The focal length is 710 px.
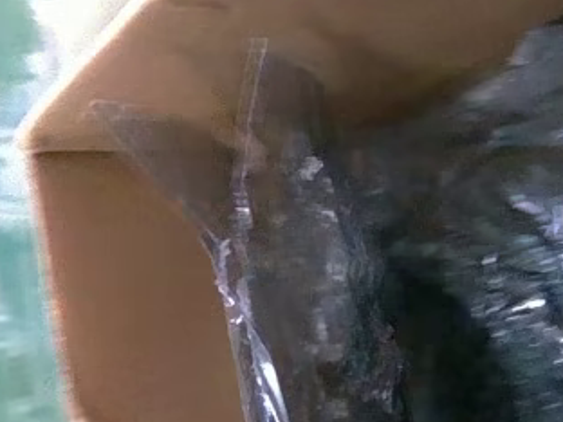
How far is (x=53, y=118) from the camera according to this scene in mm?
234

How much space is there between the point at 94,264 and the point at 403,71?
12.7cm

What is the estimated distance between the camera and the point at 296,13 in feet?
0.62

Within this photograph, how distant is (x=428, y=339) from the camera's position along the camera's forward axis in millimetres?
287

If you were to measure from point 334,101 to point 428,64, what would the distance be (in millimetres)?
37

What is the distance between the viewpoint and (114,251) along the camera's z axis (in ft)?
0.85

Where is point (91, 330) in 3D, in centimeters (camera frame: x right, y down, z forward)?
(-6.7, 4.2, 24.5)

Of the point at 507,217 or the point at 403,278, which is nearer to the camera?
the point at 507,217

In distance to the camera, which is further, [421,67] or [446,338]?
[446,338]

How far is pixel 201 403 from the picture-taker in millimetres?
265

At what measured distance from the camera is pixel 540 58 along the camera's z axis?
0.776ft

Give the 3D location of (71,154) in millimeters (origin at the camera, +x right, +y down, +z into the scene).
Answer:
(-77, -21, 258)

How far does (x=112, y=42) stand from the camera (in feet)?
0.62

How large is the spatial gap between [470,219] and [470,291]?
28 millimetres

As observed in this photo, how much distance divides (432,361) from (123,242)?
5.18 inches

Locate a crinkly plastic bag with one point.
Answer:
[271, 348]

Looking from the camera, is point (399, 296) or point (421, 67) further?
point (399, 296)

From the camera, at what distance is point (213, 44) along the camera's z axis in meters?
0.20
